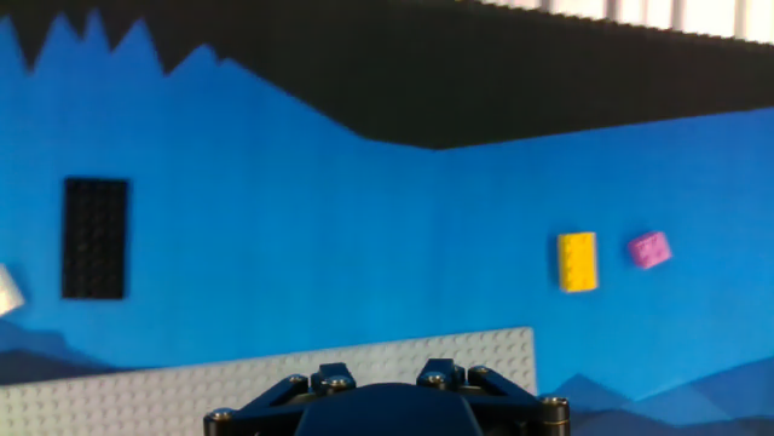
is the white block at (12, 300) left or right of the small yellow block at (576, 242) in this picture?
left
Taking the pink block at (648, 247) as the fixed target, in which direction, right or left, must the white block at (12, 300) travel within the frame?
right
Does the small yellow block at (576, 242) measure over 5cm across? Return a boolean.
false
